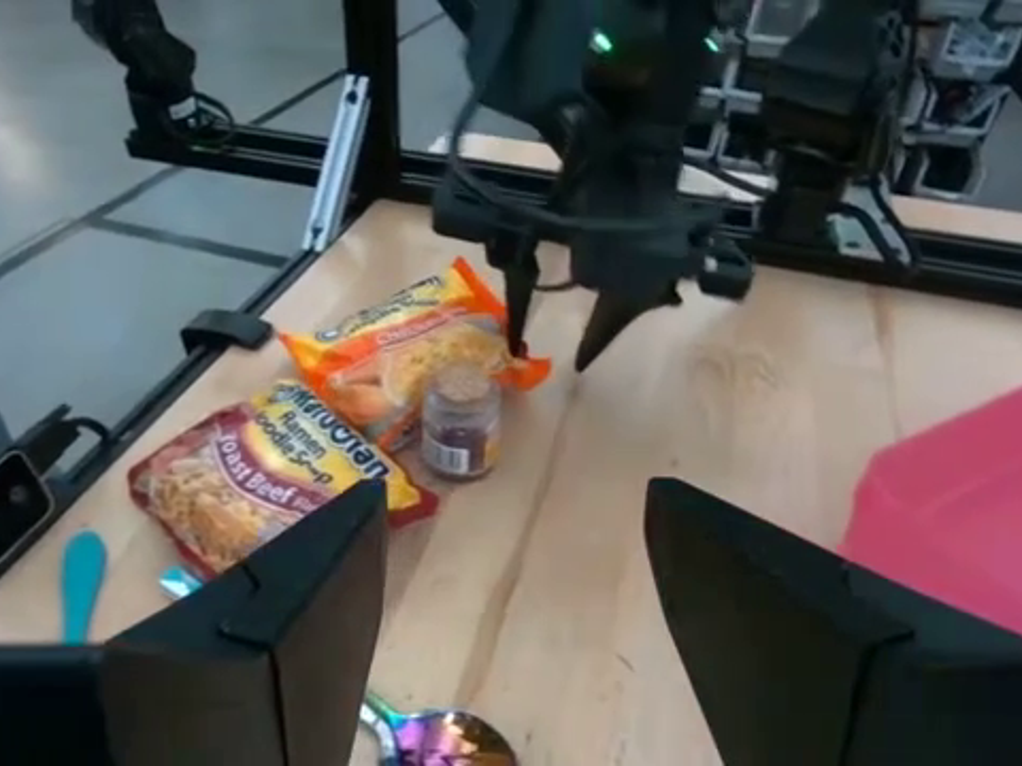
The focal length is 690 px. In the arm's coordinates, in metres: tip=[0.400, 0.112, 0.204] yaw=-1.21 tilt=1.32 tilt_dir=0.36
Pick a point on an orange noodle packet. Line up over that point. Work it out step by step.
Orange noodle packet: pixel (405, 343)
Where the gripper would land: below the image
Gap right in the image ~ -0.036 m
Gap up in the image ~ 0.261 m
Image right, in the arm's axes = (cos(yaw), sin(yaw)) = (cos(-1.21), sin(-1.21)) = (0.353, -0.936)
Image up, in the arm's axes = (-sin(yaw), cos(yaw)) = (0.936, 0.353)
Move = gap right * image right + gap up * image up = -0.036 * (0.353, -0.936) + 0.261 * (0.936, 0.353) = (0.232, 0.126) m
New position = tip + move = (0.400, 0.112) + (0.232, 0.126) = (0.632, 0.238) m
Length of the move = sqrt(0.232**2 + 0.126**2) = 0.264 m
Lined up before the move (within 0.02 m)? 0.264 >= 0.02, so no
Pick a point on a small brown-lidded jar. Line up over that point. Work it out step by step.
Small brown-lidded jar: pixel (460, 422)
Where the gripper would land: below the image
Gap right in the image ~ -0.005 m
Gap up in the image ~ 0.192 m
Image right, in the arm's axes = (cos(yaw), sin(yaw)) = (cos(-1.21), sin(-1.21)) = (0.353, -0.936)
Image up, in the arm's axes = (-sin(yaw), cos(yaw)) = (0.936, 0.353)
Move = gap right * image right + gap up * image up = -0.005 * (0.353, -0.936) + 0.192 * (0.936, 0.353) = (0.178, 0.072) m
New position = tip + move = (0.400, 0.112) + (0.178, 0.072) = (0.578, 0.184) m
Length of the move = sqrt(0.178**2 + 0.072**2) = 0.192 m
Lined up before the move (within 0.02 m)? 0.192 >= 0.02, so no
